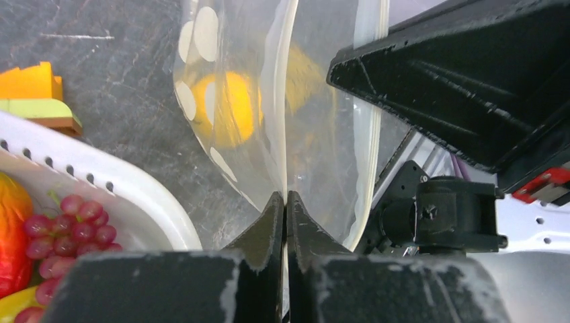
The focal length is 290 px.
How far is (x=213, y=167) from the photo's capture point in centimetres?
34.5

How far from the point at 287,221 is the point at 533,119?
0.304 ft

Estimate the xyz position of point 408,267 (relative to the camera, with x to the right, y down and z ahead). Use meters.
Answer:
(0.014, 0.012, 0.034)

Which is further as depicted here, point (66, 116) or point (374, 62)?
point (66, 116)

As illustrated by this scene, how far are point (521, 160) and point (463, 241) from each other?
0.662 ft

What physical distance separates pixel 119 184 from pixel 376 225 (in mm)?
321

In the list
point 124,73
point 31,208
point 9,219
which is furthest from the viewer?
point 124,73

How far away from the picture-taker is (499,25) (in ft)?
0.298

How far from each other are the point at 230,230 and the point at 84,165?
7.51 inches

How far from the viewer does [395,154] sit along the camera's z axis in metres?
0.451

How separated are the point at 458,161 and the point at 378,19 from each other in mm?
431

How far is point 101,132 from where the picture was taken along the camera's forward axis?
1.022 ft

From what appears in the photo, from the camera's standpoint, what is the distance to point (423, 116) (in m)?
0.123

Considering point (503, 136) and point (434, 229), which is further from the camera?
point (434, 229)

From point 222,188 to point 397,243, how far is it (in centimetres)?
24.0

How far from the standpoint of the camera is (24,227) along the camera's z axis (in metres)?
0.237

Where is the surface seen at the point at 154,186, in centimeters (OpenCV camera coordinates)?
(-8.5, 1.5, 18.2)

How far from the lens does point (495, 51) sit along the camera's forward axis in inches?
3.78

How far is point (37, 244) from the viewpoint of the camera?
237 millimetres

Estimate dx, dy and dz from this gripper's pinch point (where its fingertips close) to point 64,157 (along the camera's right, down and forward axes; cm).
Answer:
(-13.0, -2.2, 1.9)

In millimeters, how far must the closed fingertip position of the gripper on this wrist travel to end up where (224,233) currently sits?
208

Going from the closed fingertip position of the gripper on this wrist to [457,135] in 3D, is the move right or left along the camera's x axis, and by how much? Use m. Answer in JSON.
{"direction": "right", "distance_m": 0.071}

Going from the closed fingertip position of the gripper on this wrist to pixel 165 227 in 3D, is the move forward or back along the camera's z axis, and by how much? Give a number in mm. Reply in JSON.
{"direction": "forward", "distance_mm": 32}

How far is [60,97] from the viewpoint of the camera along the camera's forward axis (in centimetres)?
29.8

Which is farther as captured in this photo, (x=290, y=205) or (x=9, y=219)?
(x=9, y=219)

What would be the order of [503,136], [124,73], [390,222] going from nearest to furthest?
[503,136] → [124,73] → [390,222]

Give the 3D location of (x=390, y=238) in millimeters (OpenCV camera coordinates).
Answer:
(134, 101, 385)
